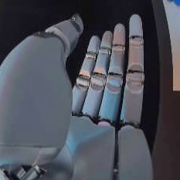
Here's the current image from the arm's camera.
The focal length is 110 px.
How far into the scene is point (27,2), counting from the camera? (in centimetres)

54.7 centimetres.

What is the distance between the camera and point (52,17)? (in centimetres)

54.5 centimetres.

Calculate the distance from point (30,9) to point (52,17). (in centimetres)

19.8 centimetres.

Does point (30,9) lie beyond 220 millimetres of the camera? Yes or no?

Yes.

